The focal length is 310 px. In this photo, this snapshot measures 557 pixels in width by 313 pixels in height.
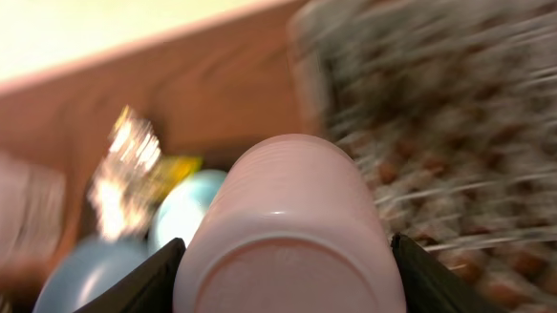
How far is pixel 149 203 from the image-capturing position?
413 mm

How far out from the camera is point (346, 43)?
1.199 feet

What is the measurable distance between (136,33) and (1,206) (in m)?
0.319

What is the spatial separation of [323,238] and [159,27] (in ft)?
1.774

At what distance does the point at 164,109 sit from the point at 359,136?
0.306 meters

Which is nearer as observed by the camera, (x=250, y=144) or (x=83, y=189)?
(x=250, y=144)

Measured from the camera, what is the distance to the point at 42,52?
21.82 inches

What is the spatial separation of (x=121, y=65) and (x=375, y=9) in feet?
1.429

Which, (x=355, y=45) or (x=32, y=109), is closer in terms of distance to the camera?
(x=355, y=45)

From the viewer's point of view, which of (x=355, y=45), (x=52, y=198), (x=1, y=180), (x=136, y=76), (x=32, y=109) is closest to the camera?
(x=355, y=45)

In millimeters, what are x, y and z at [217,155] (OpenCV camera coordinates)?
(-85, -2, 433)

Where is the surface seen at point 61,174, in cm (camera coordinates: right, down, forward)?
(-35.8, 2.9, 51.3)

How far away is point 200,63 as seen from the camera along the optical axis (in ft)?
1.617

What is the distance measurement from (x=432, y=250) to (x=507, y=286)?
0.070 m

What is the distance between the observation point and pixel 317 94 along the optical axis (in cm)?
36.7

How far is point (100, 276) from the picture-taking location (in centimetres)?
41.9

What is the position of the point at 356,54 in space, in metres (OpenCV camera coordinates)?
(0.093, -0.121, 0.365)

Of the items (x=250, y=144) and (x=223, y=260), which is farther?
(x=250, y=144)

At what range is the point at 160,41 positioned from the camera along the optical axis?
0.532m

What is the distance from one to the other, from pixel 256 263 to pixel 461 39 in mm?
373

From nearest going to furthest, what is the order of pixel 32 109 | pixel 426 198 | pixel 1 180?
1. pixel 426 198
2. pixel 1 180
3. pixel 32 109

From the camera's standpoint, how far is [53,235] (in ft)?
1.526

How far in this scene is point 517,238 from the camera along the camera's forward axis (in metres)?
0.294
